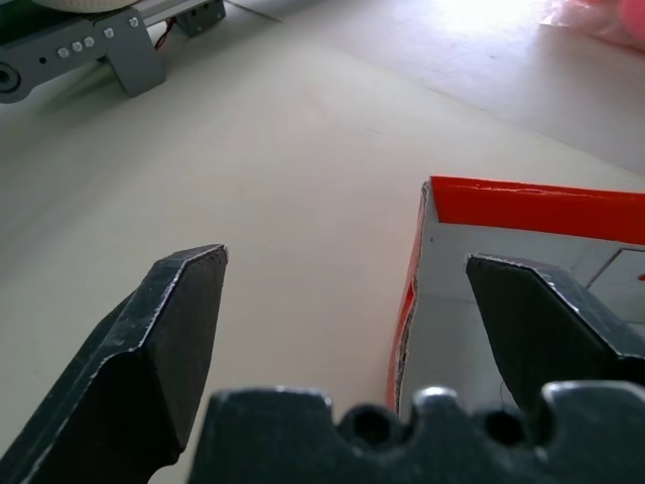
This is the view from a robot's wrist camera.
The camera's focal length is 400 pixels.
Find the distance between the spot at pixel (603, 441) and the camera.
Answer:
approximately 47 mm
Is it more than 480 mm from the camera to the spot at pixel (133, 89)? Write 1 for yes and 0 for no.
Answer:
0
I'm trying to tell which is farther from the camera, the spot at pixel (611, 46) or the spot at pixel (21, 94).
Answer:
the spot at pixel (611, 46)
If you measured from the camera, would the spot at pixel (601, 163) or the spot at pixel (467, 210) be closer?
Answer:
the spot at pixel (467, 210)
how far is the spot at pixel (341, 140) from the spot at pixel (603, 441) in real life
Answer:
approximately 271 mm
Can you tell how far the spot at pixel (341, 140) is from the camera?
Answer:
approximately 299 mm
